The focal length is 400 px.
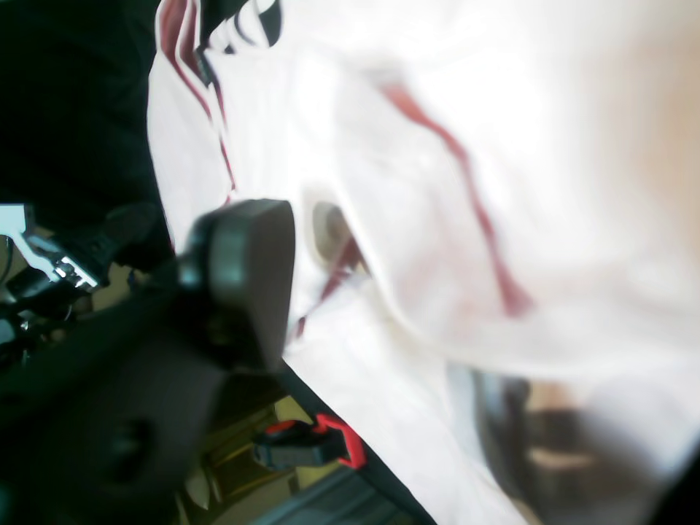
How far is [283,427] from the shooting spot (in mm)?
295

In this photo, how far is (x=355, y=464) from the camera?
24.6cm

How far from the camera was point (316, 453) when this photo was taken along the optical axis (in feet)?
0.840

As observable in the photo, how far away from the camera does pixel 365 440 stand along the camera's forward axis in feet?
0.722

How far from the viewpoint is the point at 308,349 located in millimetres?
252

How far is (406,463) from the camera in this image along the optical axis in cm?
18.5

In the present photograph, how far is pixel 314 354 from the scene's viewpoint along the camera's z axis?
0.811 ft
